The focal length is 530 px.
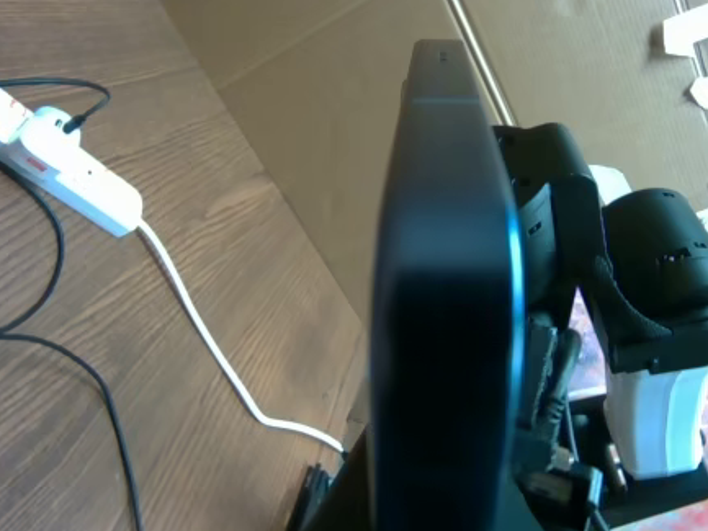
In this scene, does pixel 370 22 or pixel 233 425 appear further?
pixel 370 22

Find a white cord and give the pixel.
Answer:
(205, 332)

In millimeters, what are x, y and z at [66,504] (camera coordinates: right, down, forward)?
(-241, 201, 470)

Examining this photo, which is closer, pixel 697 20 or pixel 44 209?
pixel 44 209

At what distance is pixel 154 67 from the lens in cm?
83.0

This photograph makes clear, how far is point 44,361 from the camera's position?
0.50 meters

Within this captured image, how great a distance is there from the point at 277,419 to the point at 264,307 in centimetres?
17.2

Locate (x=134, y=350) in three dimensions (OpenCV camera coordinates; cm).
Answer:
(-23.3, 9.1, 59.3)

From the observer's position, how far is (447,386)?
0.169 feet

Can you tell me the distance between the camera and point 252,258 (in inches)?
33.87

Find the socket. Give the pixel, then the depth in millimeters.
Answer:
[71, 172], 580 millimeters

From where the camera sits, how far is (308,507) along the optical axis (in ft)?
2.33

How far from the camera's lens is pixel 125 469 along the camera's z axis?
0.53 m

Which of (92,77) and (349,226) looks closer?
(92,77)

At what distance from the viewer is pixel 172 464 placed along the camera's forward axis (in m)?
0.58

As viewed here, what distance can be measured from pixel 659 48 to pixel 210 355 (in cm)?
82.5

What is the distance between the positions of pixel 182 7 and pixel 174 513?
0.79 meters

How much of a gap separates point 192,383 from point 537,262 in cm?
52.4

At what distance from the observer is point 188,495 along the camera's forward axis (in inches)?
22.70
